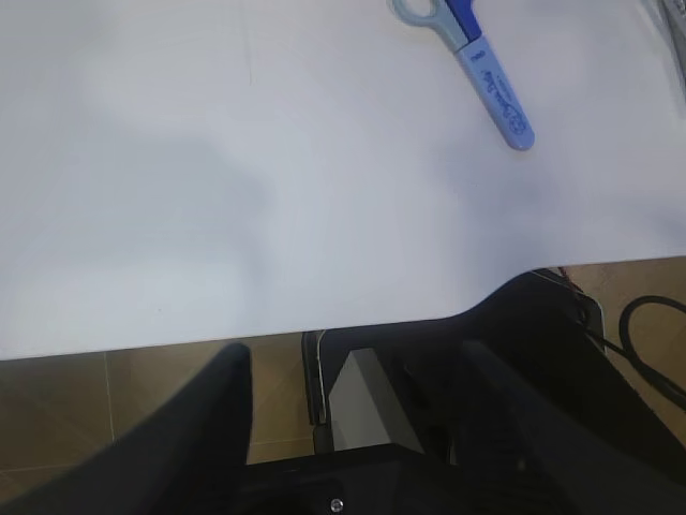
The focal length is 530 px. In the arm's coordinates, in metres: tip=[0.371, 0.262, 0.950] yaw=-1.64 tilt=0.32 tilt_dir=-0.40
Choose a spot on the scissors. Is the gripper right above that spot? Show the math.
Scissors: at (451, 18)
Going straight down, the gripper lands at: (314, 275)
Offset right in the picture: about 0.075 m
Offset up in the picture: about 0.145 m
Picture right, in the arm's axes = (cos(yaw), sin(yaw)) = (cos(-1.64), sin(-1.64)) = (-0.069, -0.998)
Picture up, in the arm's axes = (-sin(yaw), cos(yaw)) = (0.998, -0.069)
Move = offset right * picture right + offset up * picture up = 0.075 * (-0.069, -0.998) + 0.145 * (0.998, -0.069) = (0.140, -0.085) m
Goal = tip + move = (0.371, 0.262) + (0.140, -0.085) = (0.511, 0.177) m
Length of the move = sqrt(0.140^2 + (-0.085)^2) = 0.164 m
Lined up (within 0.02 m)? 0.164 >= 0.02, so no
